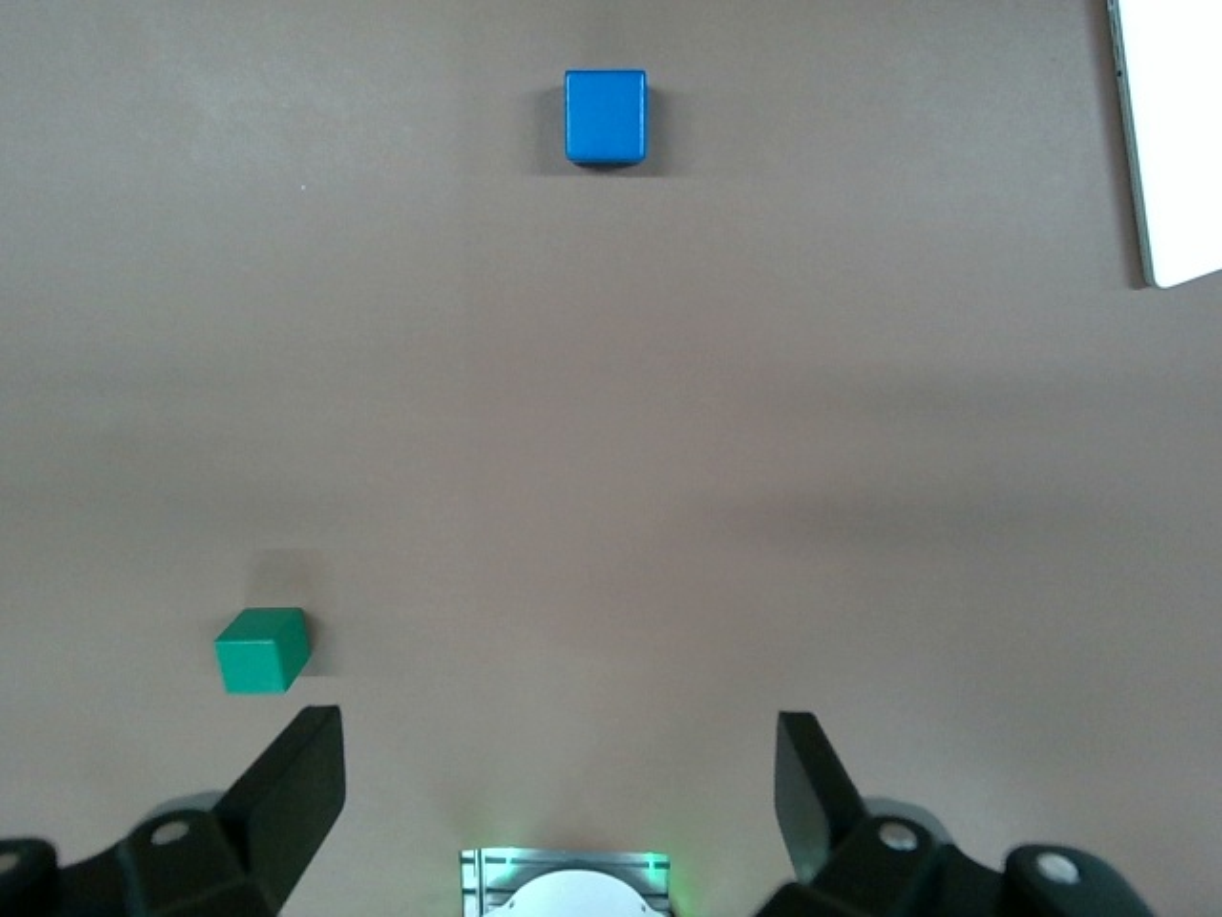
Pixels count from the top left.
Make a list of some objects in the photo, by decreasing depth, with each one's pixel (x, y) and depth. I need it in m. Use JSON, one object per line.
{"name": "green cube", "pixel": [262, 650], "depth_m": 0.566}
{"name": "white rectangular panel", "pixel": [1169, 52], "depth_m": 0.472}
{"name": "blue cube", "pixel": [606, 111], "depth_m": 0.442}

